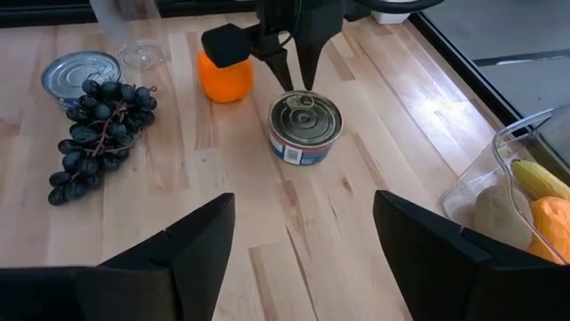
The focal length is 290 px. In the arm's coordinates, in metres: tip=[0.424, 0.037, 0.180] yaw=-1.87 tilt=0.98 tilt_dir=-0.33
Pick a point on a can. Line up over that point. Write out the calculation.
Can: pixel (305, 127)
Spot straight below the gripper: (285, 299)
Error right in the image ≈ 0.020 m
Error up in the image ≈ 0.162 m
Image right, in the arm's axes = (cos(yaw), sin(yaw)) = (cos(-1.87), sin(-1.87)) = (-0.295, -0.956)
Image up, in the arm's axes = (-sin(yaw), cos(yaw)) = (0.956, -0.295)
Move = error right * image right + error up * image up = 0.020 * (-0.295, -0.956) + 0.162 * (0.956, -0.295) = (0.149, -0.067) m
New position = tip + move = (0.424, 0.037) + (0.149, -0.067) = (0.573, -0.030) m
Distance to move = sqrt(0.149^2 + (-0.067)^2) = 0.163 m
Lined up to begin with (within 0.02 m)? 0.163 >= 0.02, so no
